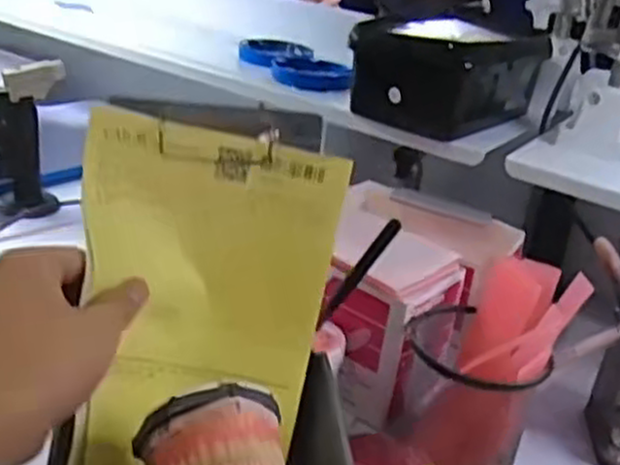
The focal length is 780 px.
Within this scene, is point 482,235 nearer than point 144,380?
No

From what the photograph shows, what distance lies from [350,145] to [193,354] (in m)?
0.360

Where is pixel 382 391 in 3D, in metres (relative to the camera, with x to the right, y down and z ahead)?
(0.051, 0.113, 0.547)

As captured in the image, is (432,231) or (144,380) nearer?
(144,380)

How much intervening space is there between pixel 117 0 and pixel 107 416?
769 millimetres

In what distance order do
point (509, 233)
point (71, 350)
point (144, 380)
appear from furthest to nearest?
point (509, 233) → point (144, 380) → point (71, 350)

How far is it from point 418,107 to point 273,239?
245 millimetres

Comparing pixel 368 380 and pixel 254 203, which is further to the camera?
pixel 368 380

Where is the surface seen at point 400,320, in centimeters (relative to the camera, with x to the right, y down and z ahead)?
(6.0, 5.9, 51.9)

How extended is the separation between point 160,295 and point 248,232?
0.208 feet

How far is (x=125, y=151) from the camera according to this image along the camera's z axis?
438 millimetres

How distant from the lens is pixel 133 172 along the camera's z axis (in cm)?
44.2

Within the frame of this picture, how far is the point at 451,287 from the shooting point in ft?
1.848

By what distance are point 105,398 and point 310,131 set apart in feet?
0.629

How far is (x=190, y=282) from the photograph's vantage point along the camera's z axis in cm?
45.6

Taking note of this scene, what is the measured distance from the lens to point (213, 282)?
46.1 centimetres

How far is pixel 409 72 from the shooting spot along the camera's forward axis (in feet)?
2.114

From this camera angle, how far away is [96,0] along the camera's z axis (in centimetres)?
105.9

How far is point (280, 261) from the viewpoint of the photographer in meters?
0.465

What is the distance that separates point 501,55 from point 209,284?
0.395 metres

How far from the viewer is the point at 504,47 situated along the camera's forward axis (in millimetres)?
713

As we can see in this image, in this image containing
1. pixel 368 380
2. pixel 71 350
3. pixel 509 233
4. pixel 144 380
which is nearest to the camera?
pixel 71 350

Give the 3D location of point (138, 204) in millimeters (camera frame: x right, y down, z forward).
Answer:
(-98, -16, 445)
